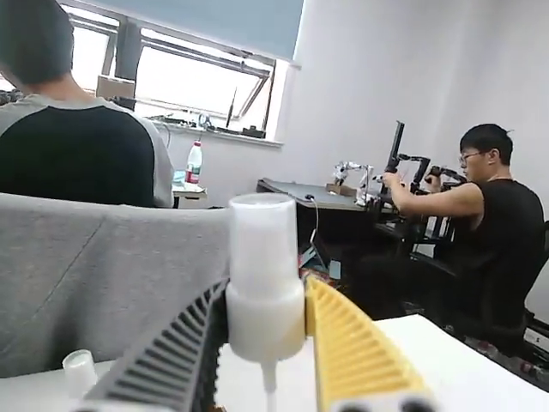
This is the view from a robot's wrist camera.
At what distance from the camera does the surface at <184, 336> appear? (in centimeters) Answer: 9.3 cm
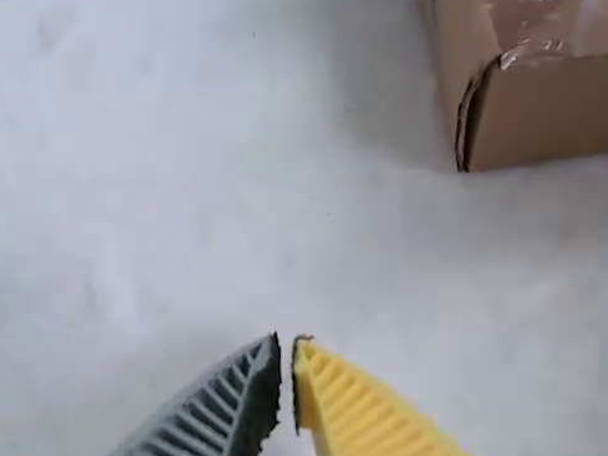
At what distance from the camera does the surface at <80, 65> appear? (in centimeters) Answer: 21.4 cm
